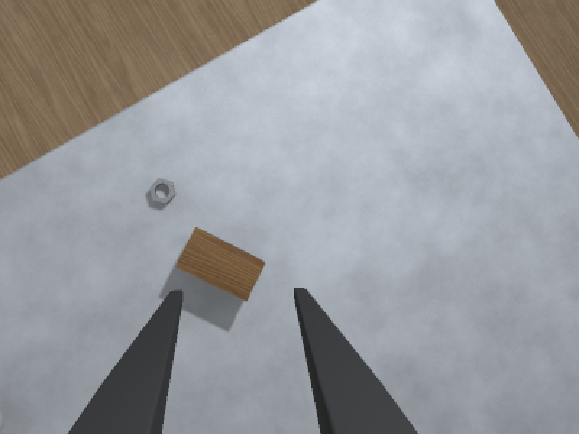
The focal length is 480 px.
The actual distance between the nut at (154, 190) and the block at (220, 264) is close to 8.6 cm.
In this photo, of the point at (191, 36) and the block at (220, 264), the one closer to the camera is the block at (220, 264).
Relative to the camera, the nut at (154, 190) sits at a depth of 38.7 cm.
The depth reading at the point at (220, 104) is 40.8 cm.
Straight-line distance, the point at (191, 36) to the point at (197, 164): 104.8 cm.
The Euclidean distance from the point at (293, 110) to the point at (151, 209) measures 15.1 cm.
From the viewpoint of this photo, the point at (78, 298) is 38.5 cm away.
